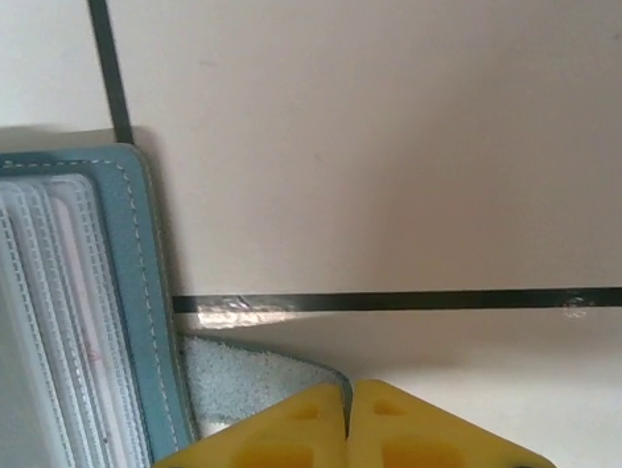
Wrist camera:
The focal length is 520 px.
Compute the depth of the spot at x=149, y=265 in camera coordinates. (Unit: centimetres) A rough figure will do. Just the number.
10

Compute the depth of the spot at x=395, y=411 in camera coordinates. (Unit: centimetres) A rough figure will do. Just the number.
8

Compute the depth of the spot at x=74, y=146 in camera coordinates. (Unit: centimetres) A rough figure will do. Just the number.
11

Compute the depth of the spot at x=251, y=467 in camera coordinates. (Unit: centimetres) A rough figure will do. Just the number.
7

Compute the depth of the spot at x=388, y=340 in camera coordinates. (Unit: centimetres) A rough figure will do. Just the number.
11

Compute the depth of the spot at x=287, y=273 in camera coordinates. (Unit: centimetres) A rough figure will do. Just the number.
10

